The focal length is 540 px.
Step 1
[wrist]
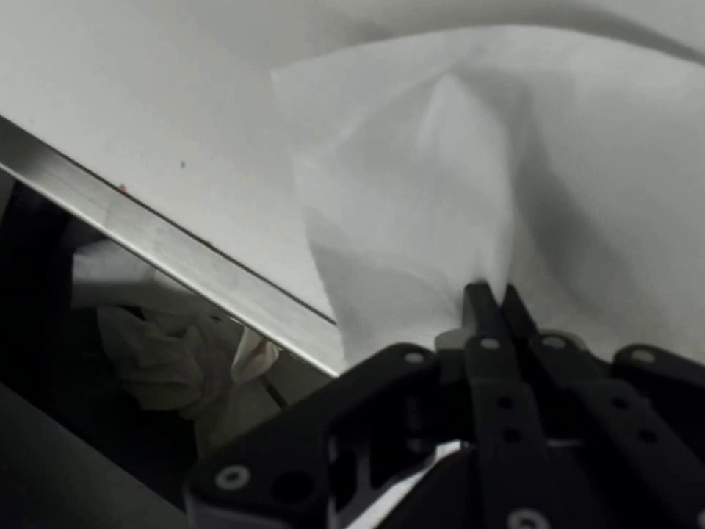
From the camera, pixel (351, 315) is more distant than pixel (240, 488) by 9.7 centimeters.
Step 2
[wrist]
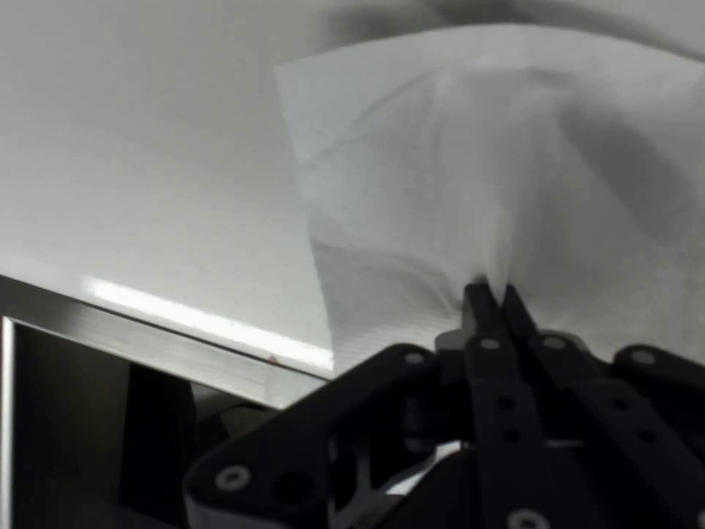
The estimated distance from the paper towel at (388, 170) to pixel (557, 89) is 5.4 centimeters.
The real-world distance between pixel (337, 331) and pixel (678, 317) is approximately 10.9 centimeters.
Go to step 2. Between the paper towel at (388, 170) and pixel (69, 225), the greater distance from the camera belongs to pixel (69, 225).
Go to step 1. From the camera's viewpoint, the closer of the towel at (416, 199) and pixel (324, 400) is pixel (324, 400).
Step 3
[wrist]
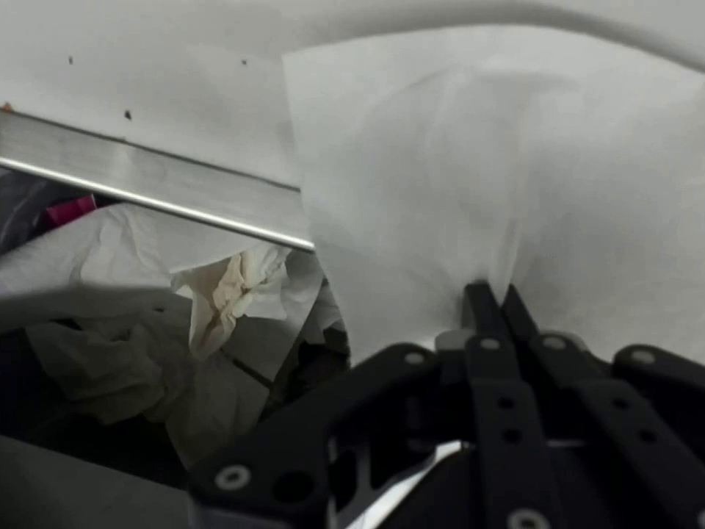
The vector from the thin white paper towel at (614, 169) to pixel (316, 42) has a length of 9.9 centimeters.
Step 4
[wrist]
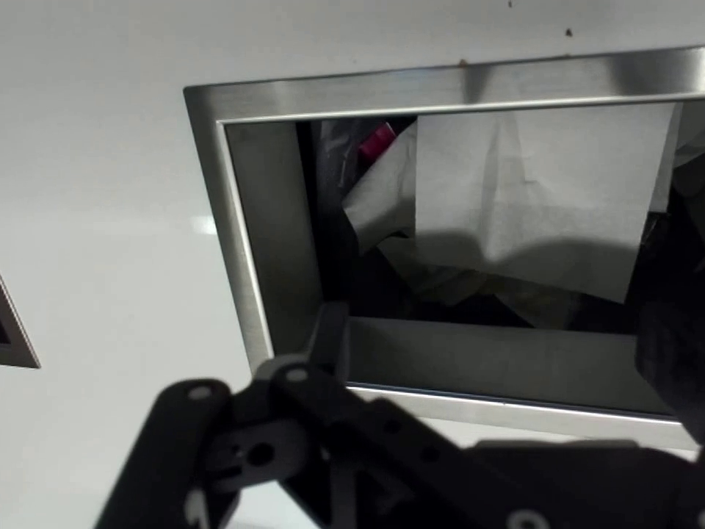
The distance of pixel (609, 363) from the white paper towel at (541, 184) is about 12.0 centimeters.
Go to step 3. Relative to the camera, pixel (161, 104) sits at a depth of 18.0 centimeters.
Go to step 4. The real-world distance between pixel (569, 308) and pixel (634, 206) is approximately 13.5 centimeters.
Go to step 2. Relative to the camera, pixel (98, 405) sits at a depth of 30.8 centimeters.
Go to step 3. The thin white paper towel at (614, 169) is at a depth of 15.4 centimeters.
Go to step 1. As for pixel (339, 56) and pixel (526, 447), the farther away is pixel (339, 56).
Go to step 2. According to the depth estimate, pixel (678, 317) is 16.1 centimeters from the camera.
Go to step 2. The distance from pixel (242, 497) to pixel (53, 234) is 18.2 centimeters.
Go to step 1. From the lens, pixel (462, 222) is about 16.1 centimeters away.
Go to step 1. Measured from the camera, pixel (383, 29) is 17.5 centimeters away.
